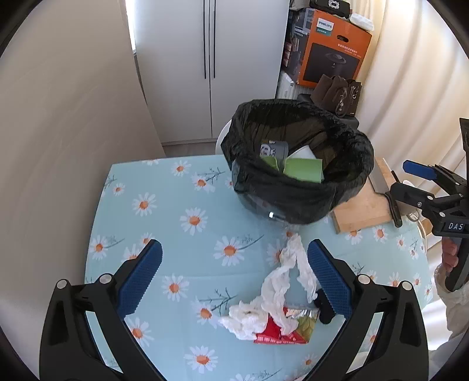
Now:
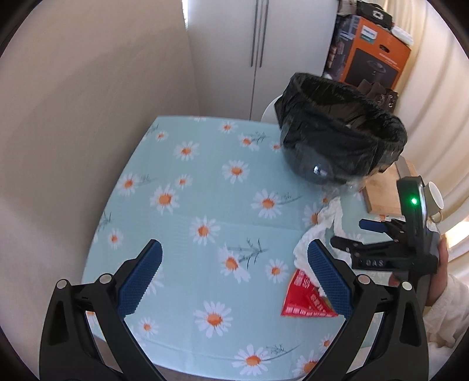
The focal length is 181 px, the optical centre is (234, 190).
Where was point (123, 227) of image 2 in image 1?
hidden
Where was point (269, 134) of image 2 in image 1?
[223, 169]
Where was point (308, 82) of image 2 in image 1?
[256, 111]
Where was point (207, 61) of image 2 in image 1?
[160, 80]
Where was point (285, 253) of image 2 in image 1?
[253, 297]
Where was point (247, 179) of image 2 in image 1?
[206, 227]
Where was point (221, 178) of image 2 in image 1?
[180, 231]
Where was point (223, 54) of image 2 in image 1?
[175, 71]
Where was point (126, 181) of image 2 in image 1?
[96, 244]
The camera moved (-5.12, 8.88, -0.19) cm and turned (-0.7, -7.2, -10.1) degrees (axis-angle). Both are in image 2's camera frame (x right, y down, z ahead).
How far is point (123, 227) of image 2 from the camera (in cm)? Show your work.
In image 1: hidden, so can't triangulate
Depth ≈ 30.1 cm
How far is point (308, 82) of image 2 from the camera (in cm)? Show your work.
In image 1: (256, 111)
Lens distortion: too large to triangulate
Depth ≈ 31.9 cm
